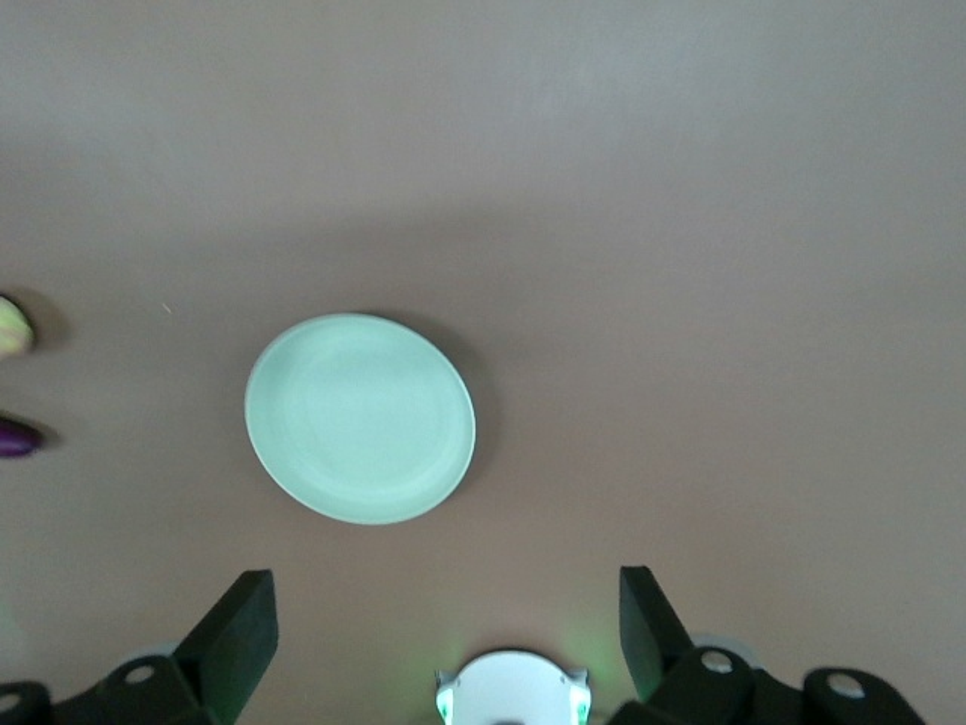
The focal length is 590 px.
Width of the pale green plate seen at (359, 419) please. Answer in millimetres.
The true width of the pale green plate seen at (359, 419) is 221 mm.

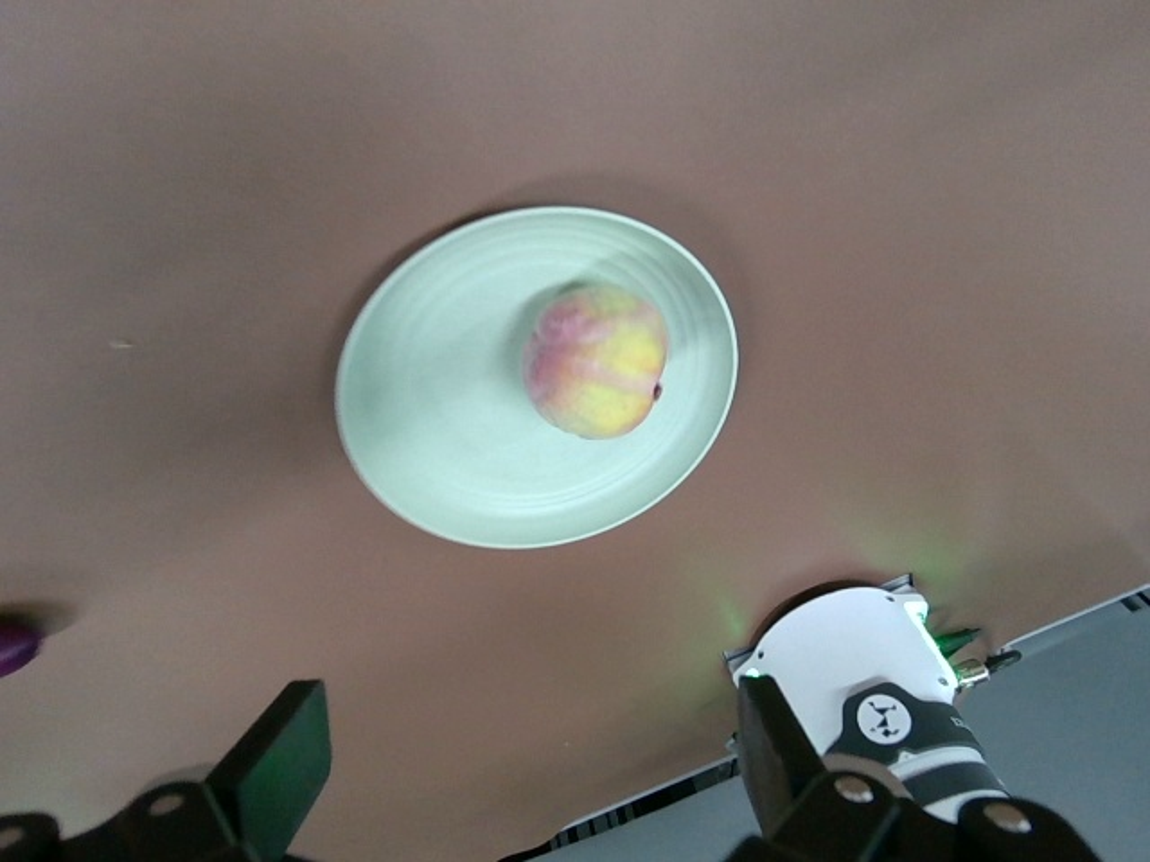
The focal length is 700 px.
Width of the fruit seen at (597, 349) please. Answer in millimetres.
The true width of the fruit seen at (597, 349) is 69 mm.

